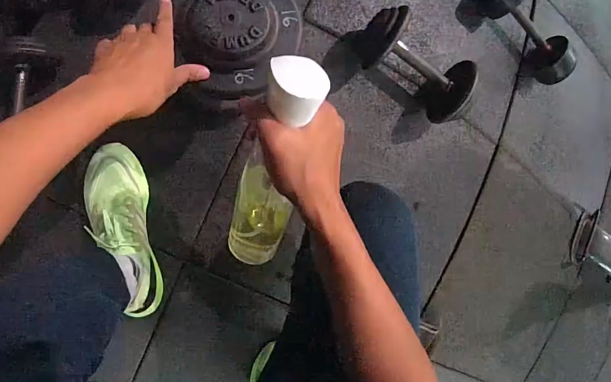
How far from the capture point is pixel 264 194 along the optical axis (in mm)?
442

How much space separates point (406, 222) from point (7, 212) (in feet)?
2.270

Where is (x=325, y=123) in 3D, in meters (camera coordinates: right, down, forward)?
(0.019, -0.062, 0.350)

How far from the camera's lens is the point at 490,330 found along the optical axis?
835 millimetres

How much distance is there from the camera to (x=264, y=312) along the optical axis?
678mm

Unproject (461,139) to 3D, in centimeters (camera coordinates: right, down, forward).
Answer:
(34.0, -11.6, 78.3)

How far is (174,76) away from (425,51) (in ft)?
1.856

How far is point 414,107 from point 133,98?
0.578m

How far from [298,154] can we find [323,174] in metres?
0.030

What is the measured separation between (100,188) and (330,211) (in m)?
0.414

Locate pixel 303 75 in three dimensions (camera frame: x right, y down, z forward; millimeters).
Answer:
(1, -97, 316)

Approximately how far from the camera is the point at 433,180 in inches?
30.33

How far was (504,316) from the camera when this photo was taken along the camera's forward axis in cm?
84.9

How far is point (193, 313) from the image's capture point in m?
0.665

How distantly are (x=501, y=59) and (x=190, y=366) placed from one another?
0.959 meters

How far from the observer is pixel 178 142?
64.2cm

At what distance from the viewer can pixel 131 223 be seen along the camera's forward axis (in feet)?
1.823

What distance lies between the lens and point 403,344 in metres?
0.353
